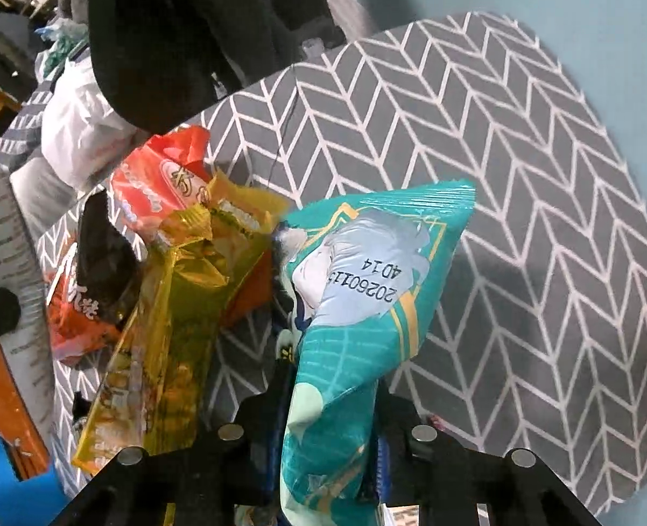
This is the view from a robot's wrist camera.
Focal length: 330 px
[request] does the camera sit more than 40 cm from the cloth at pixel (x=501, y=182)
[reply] No.
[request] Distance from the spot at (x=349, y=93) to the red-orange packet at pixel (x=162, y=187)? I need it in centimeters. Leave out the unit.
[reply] 14
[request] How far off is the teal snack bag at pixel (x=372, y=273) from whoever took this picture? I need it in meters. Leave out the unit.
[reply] 0.09
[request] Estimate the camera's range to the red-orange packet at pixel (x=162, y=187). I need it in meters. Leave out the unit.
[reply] 0.19
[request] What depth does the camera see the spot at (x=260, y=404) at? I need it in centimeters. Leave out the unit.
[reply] 9
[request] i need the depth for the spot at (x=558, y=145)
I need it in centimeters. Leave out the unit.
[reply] 17
